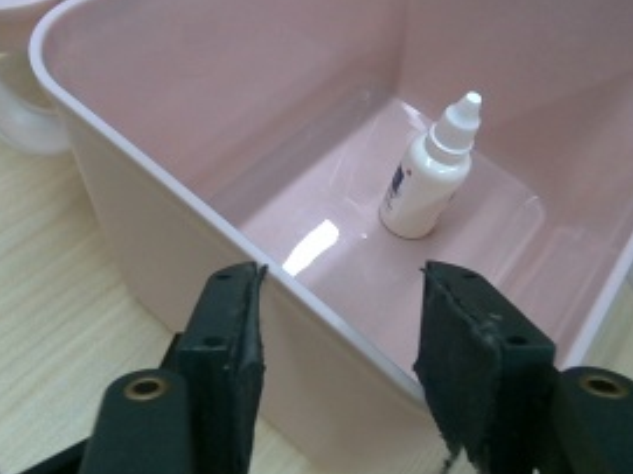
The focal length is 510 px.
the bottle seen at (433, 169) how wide Roughly 0.029 metres
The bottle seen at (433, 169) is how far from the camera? Roughly 0.227 metres
